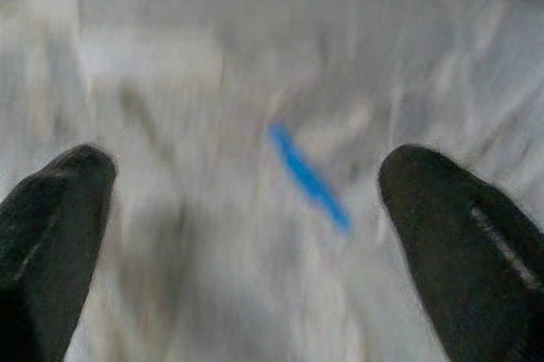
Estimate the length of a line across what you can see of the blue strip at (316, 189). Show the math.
Real size ≈ 23.3 cm
Edge pixels: (268, 127), (349, 230)
Size in the image = √((349 − 268)² + (230 − 127)²) = 131 px
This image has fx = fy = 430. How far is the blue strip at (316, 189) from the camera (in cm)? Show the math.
Depth = focal length × real size / size in the image = 430 × 23.3 / 131 = 76.5 cm
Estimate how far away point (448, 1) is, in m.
0.939
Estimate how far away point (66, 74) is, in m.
0.782
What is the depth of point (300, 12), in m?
0.876
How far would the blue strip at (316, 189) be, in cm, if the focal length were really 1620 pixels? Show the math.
Depth = focal length × real size / size in the image = 1620 × 23.3 / 131 = 288.1 cm
